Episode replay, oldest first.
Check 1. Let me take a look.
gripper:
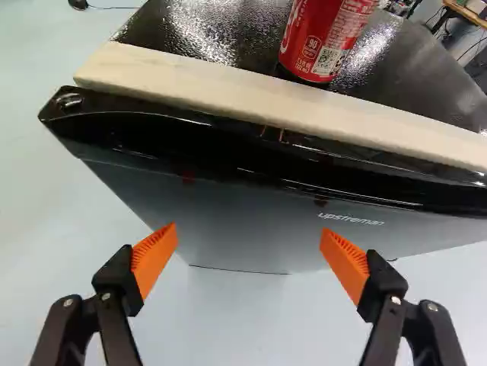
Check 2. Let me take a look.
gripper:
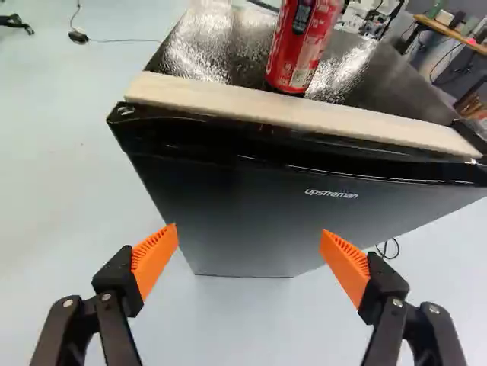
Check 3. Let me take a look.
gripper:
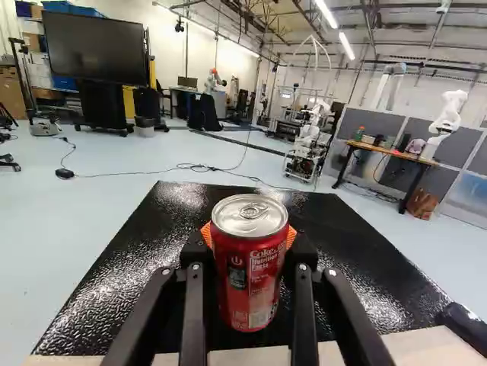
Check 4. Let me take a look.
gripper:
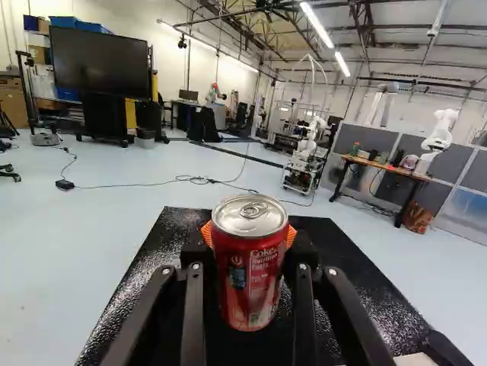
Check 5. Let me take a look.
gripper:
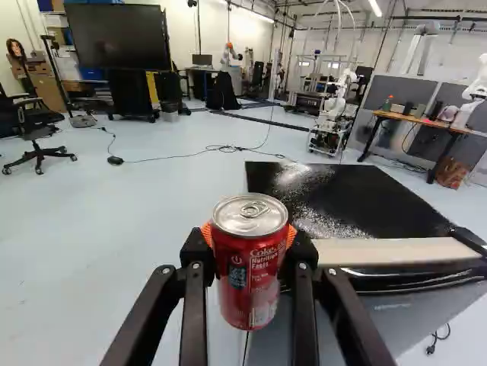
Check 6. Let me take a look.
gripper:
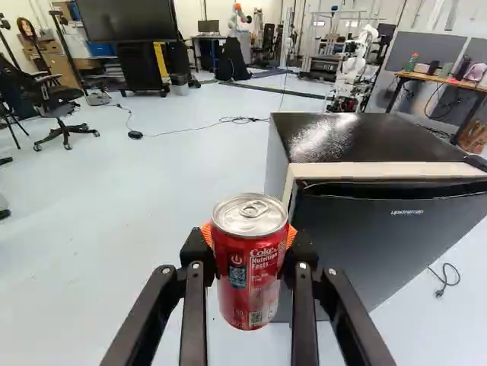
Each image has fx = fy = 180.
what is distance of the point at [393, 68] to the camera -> Somewhere near 266.6 centimetres.
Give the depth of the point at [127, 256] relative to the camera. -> 102.6 centimetres from the camera.
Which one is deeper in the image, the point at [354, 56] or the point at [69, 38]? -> The point at [69, 38], I'd say.
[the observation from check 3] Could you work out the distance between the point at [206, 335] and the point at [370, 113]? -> It comes to 345.1 centimetres.
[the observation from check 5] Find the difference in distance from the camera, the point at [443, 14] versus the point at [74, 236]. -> By about 402.6 centimetres.
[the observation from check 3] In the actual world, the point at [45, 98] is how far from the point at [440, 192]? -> About 747.7 centimetres, straight-line.
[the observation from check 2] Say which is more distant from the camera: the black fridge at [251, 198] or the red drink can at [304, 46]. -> The black fridge sits farther back.
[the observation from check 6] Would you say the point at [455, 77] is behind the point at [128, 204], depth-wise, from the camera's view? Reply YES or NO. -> YES.
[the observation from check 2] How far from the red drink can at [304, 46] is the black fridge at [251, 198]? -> approx 18.1 centimetres
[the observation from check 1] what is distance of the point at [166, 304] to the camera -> Depth: 67.7 centimetres.
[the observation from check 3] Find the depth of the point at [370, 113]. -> Approximately 273.7 centimetres.
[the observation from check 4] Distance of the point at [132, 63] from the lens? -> That's 291.3 centimetres.
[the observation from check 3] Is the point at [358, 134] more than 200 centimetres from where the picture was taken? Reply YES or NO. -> YES.
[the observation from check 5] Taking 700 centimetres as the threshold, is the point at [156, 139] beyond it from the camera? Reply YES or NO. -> NO.
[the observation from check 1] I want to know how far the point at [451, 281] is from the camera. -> The camera is 101.2 centimetres from the point at [451, 281].
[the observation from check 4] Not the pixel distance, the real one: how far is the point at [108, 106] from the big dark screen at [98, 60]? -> Around 75.4 centimetres, point to point.
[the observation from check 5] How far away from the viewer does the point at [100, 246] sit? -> I'd say 118.0 centimetres.
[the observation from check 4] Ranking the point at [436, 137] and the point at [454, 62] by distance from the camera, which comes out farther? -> The point at [454, 62] is further away.
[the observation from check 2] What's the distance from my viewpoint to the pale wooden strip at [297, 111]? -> That's 21.1 centimetres.
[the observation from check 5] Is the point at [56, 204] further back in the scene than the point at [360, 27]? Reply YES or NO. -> NO.
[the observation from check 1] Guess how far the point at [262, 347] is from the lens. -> Somewhere near 74.1 centimetres.
